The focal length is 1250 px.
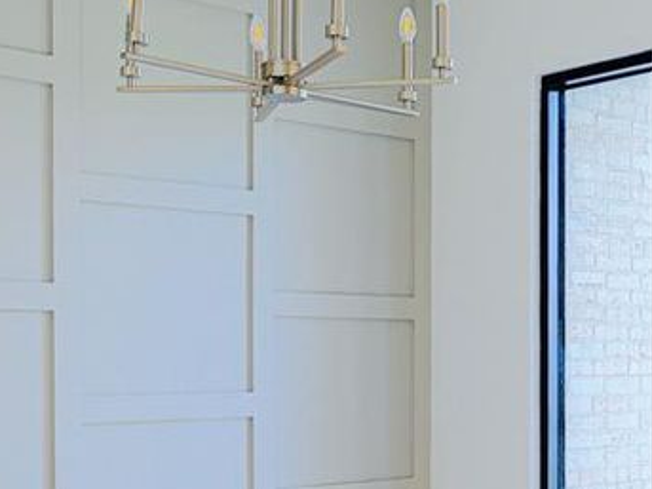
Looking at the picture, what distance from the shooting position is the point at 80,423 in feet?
12.8

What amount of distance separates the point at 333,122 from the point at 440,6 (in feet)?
6.93

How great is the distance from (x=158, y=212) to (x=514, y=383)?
1.34 m

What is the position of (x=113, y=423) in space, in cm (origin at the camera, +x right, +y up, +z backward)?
(-65, -56, -396)

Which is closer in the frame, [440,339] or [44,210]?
[44,210]

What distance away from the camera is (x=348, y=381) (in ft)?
14.8

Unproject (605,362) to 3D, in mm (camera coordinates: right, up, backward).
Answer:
(946, -396, -4156)

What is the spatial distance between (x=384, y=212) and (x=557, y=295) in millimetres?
745

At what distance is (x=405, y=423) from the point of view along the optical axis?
15.3 feet

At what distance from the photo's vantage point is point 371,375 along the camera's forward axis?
15.0 feet

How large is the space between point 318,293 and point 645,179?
3.97 ft

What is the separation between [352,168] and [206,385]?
981mm

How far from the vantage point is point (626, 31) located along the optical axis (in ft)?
13.2

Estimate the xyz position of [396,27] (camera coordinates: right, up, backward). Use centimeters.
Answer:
(27, 80, -473)

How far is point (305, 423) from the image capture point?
14.4ft

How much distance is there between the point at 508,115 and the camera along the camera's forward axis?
4441 millimetres

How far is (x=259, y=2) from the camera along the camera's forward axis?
4.37 metres

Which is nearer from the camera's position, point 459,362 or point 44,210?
point 44,210

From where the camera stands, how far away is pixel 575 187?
4.31m

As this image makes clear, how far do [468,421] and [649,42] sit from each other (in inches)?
59.3

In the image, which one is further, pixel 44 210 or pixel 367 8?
pixel 367 8
